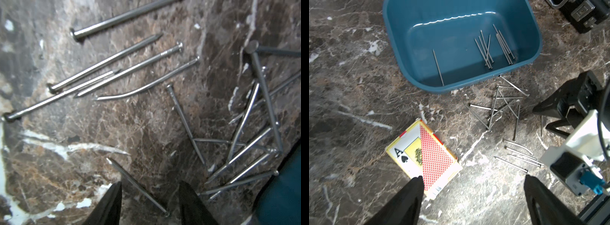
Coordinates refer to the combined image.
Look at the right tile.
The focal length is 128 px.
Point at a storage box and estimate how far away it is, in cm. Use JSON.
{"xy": [445, 33], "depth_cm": 26.1}
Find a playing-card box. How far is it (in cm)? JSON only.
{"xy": [423, 154], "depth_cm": 20.5}
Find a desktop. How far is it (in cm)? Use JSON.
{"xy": [344, 98], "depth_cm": 20.9}
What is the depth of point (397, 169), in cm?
21.0
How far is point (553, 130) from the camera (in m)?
0.248
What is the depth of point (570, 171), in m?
0.141
